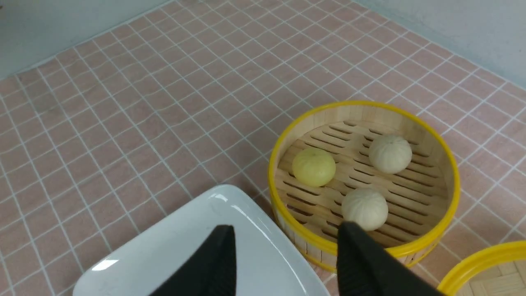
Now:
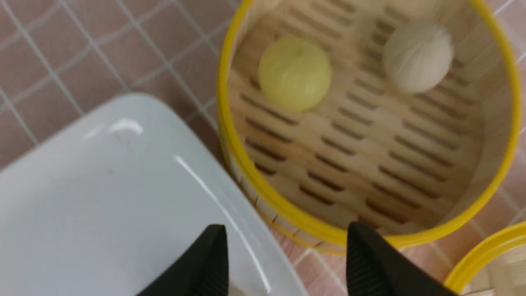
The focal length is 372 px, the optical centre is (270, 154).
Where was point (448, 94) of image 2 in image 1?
[419, 173]
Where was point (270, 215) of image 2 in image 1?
[303, 248]
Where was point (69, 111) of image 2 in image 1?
[185, 198]
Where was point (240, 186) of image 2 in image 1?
[284, 235]
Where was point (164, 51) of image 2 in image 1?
[240, 163]
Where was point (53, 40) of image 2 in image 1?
[178, 162]
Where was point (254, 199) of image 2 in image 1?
[293, 239]
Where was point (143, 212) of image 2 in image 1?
hidden
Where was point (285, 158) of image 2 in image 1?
[312, 214]
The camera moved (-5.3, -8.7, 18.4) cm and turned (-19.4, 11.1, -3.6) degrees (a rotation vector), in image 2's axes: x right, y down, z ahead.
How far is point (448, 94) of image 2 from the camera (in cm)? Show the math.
Match in image 1: (419, 173)
Lens distortion: small
With the camera's turn undone = (419, 173) rotated by (19.4, -11.1, 3.6) degrees = (346, 53)
Disparity in x = 346 − 448 = -102 px
Pixels from centre = 346 − 270 = 76 px
Depth = (focal length × move right − pixels from centre × move ahead) / disparity = (372 × (-5.3) − 76 × 18.4) / (-102) = (-1971.6 − 1398.4) / (-102) = -3370 / (-102) = 33.0 cm
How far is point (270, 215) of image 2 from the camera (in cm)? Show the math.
Match in image 1: (303, 248)
Lens distortion: small
With the camera's turn undone = (303, 248) rotated by (19.4, -11.1, 3.6) degrees = (228, 119)
Disparity in y = 119 − 215 = -96 px
Pixels from centre = 119 − 154 = -35 px
Depth = (focal length × move down − pixels from centre × move ahead) / disparity = (372 × (-8.7) − (-35) × 18.4) / (-96) = (-3236.4 − (-644)) / (-96) = -2592.4 / (-96) = 27.0 cm
